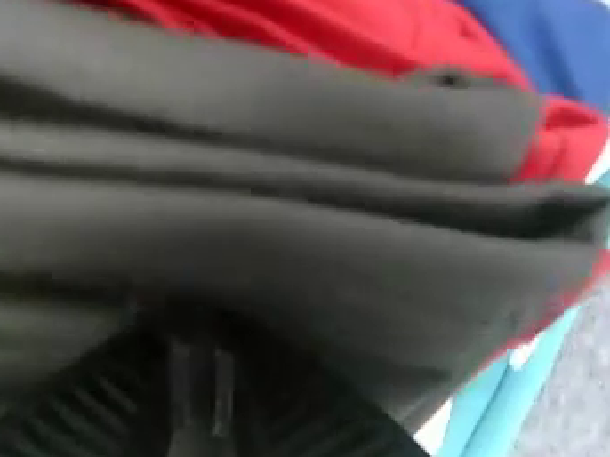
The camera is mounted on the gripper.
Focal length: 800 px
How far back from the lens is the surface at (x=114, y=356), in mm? 115 millimetres
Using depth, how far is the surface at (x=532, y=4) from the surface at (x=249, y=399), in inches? 2.9 inches
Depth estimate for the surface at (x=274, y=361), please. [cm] 11.6 centimetres
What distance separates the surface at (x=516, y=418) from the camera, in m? 0.157 metres
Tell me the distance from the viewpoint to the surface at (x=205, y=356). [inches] 4.7 inches
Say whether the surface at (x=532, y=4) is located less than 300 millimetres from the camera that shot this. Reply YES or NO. YES
